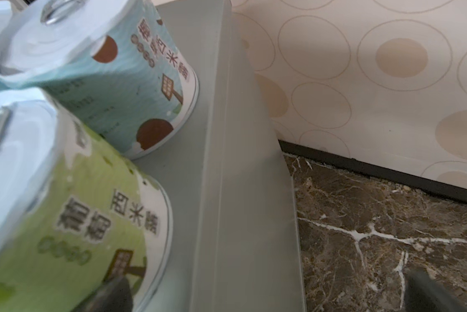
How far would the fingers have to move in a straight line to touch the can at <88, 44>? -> Right now, the can at <88, 44> is 11.0 centimeters from the gripper tips.
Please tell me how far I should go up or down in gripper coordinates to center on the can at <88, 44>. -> The TCP, moving up or down in the gripper frame to center on the can at <88, 44>, needs to go 6.5 centimeters up.
